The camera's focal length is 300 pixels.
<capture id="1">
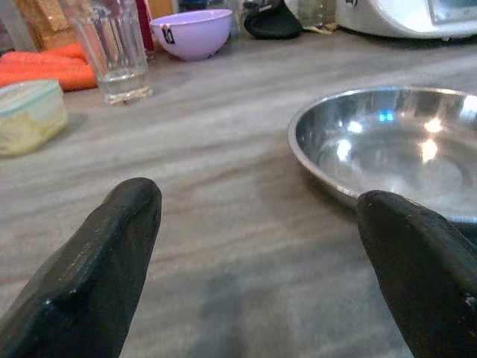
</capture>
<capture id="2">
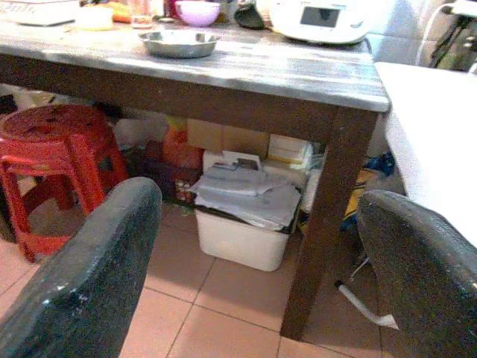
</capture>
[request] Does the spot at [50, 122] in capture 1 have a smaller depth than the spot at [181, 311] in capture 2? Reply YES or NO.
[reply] YES.
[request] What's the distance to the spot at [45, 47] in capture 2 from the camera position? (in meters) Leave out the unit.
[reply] 0.564
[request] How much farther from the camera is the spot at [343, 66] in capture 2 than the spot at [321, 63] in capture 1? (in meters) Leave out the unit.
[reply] 0.187
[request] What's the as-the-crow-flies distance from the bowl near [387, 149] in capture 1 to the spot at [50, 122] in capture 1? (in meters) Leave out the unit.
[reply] 0.295
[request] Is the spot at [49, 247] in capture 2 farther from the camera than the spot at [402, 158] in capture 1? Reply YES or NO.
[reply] YES.
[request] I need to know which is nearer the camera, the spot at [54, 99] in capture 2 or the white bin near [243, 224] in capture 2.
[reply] white bin near [243, 224] in capture 2
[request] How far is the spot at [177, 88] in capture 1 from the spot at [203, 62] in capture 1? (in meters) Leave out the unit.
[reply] 0.116
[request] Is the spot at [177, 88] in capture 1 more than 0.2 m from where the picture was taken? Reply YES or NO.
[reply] YES.
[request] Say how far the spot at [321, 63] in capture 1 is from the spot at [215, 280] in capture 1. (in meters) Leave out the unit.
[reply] 0.359
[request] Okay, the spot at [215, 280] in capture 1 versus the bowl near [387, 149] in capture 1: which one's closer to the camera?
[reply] spot at [215, 280] in capture 1
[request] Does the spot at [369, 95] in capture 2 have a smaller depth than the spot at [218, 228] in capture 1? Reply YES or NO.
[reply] NO.
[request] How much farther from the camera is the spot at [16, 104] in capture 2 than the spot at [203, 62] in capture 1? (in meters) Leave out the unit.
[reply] 0.709
